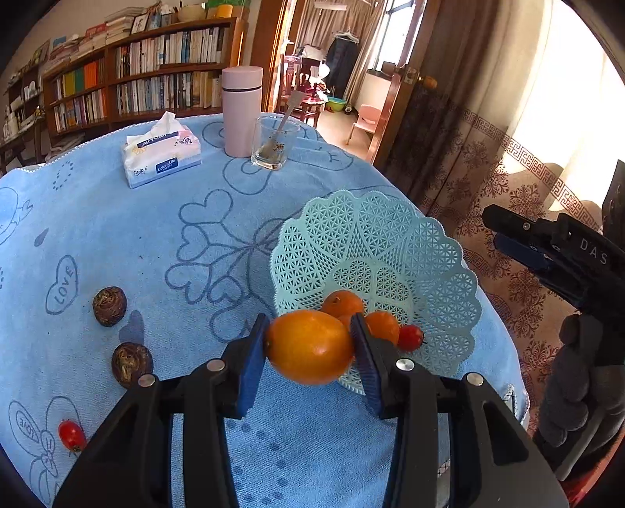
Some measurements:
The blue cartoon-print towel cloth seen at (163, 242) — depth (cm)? I'd say 23.8 centimetres.
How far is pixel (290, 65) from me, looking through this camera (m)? Pixel (290, 65) sits about 2.106 metres away.
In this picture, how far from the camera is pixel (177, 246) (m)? Estimated at 0.240 metres.
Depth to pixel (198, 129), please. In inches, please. It's 15.7 inches away.
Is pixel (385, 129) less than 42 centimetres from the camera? No
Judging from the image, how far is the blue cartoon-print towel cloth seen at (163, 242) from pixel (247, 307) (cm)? Straight line: 12.8 centimetres.
